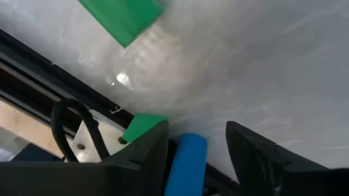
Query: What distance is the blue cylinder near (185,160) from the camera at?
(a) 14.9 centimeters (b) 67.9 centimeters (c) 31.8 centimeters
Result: (a) 14.9 centimeters
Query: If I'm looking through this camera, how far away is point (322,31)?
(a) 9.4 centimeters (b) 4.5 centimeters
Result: (a) 9.4 centimeters
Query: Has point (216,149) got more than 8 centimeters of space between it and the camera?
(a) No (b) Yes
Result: (b) Yes
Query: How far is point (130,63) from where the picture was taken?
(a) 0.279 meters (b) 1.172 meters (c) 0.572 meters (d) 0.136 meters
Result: (d) 0.136 meters
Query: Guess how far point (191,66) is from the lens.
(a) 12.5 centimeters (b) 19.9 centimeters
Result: (a) 12.5 centimeters
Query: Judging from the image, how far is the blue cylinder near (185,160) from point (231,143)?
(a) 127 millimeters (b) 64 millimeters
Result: (b) 64 millimeters
